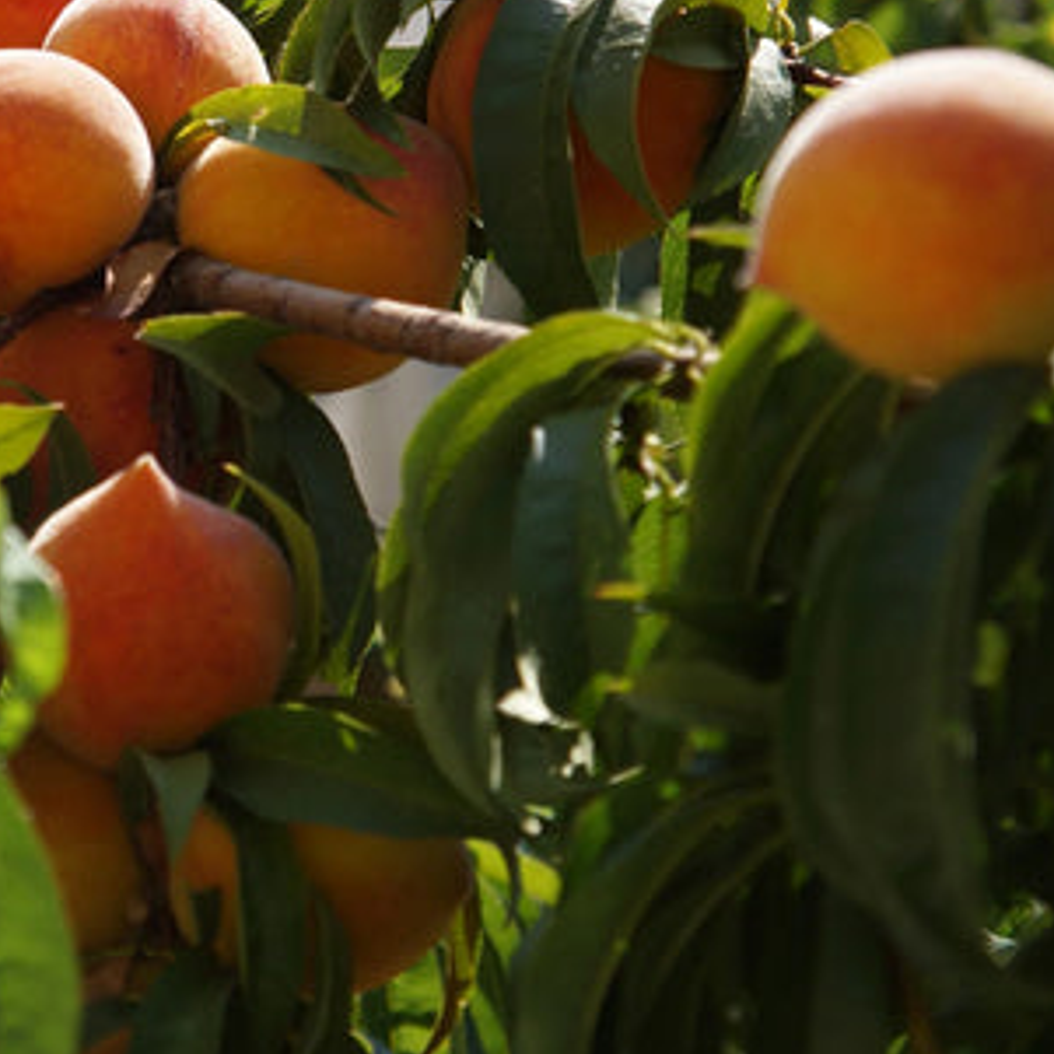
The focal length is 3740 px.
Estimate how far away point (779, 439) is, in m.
0.795
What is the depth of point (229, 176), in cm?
97.2
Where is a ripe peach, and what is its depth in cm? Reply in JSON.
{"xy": [943, 211], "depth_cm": 75.9}
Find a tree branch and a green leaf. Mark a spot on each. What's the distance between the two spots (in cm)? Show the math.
Tree branch: pixel (337, 313), depth ≈ 89.6 cm
Green leaf: pixel (905, 677), depth ≈ 72.2 cm
Offset across the image ≈ 12.7 cm
Depth offset = 89.6 − 72.2 = 17.4 cm
Distance = √(offset across the image² + depth offset²) = √(12.7² + 17.4²) = 21.5 cm
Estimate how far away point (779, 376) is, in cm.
80.0
